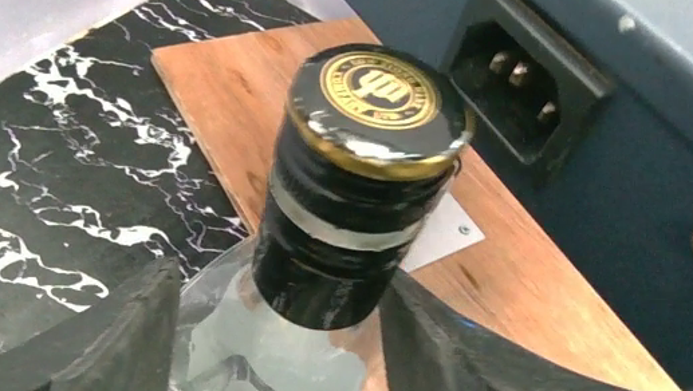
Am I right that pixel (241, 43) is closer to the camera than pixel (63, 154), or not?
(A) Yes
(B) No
B
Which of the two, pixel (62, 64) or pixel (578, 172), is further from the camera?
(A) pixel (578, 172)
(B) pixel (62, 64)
B
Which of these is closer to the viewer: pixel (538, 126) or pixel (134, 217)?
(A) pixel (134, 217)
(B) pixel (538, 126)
B
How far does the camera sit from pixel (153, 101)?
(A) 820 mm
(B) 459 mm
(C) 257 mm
B
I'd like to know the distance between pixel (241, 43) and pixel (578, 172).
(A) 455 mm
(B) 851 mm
A
